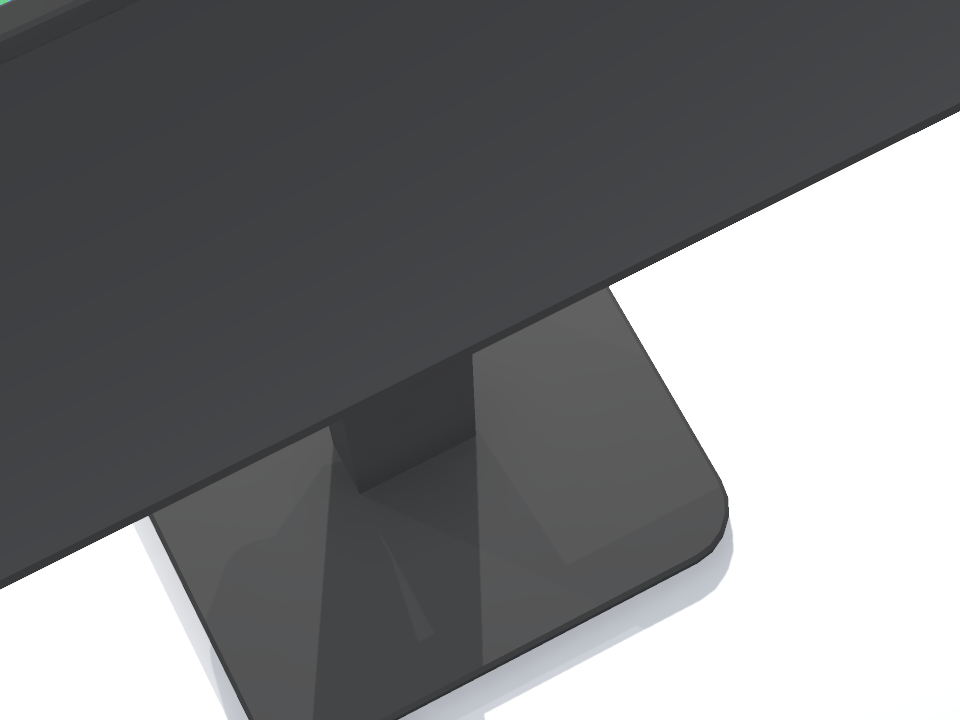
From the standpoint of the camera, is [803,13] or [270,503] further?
[270,503]

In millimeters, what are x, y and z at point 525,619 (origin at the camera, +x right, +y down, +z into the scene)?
(19, 107, 915)

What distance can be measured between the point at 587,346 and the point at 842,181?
14.1cm

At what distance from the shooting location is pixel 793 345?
3.162 ft

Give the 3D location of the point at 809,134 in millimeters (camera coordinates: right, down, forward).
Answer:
(115, -79, 778)

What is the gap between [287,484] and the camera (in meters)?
0.936

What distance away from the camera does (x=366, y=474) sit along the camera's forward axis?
2.996ft

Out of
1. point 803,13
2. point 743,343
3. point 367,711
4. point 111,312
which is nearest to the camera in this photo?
point 111,312

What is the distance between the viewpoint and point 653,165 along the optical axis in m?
0.729

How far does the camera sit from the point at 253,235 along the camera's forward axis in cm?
62.1

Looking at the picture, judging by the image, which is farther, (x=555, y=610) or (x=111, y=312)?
(x=555, y=610)

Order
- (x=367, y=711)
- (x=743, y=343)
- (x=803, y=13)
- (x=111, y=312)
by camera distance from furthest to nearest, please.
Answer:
(x=743, y=343), (x=367, y=711), (x=803, y=13), (x=111, y=312)

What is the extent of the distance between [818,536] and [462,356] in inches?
8.28

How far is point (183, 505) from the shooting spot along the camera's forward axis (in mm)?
933

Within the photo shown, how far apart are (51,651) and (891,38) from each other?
43.1 cm

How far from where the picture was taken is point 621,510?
93.0 centimetres

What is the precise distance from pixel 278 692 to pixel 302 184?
1.157ft

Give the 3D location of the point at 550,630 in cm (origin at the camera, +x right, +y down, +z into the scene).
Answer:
(2.9, 11.1, 91.4)

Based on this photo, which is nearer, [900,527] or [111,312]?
[111,312]

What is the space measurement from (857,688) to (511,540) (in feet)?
0.507

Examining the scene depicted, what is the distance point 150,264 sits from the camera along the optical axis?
60.5 cm

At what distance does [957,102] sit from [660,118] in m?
0.181

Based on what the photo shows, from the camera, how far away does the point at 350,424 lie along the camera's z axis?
33.28 inches
